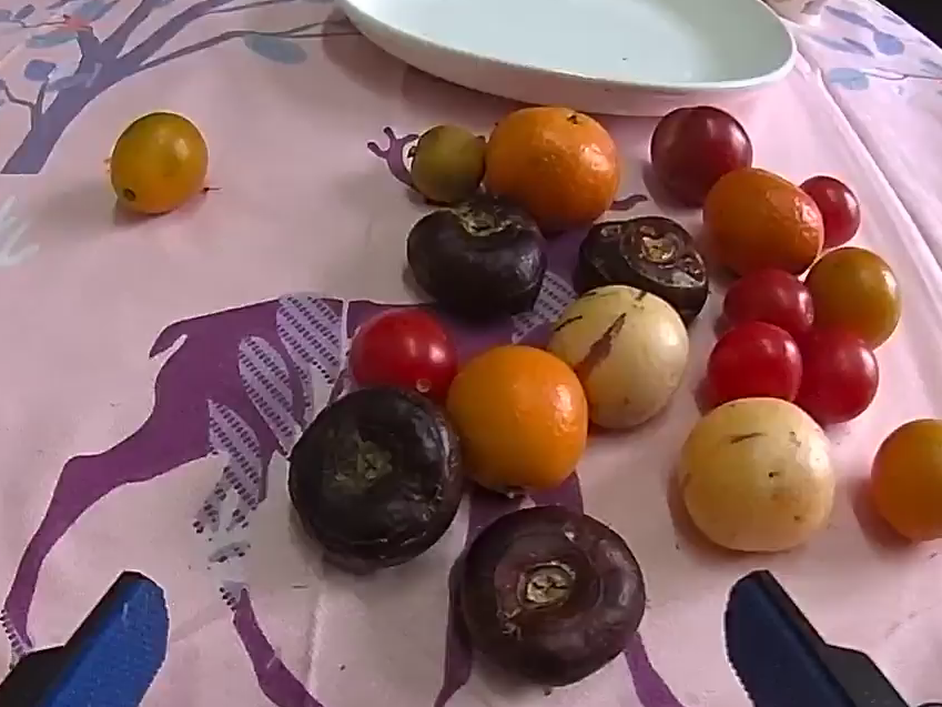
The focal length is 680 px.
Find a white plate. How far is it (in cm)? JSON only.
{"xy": [530, 12], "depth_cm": 35.1}
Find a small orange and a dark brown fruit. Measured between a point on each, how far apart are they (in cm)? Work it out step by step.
Small orange: pixel (549, 158), depth ≈ 20.8 cm
Dark brown fruit: pixel (549, 593), depth ≈ 14.2 cm
Offset across the image ≈ 11.8 cm
Depth offset = 20.8 - 14.2 = 6.6 cm
Straight-line distance = √(offset across the image² + depth offset²) = √(11.8² + 6.6²) = 13.5 cm
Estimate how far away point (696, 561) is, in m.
0.166
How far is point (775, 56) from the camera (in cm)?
30.2
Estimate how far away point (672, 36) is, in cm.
35.0
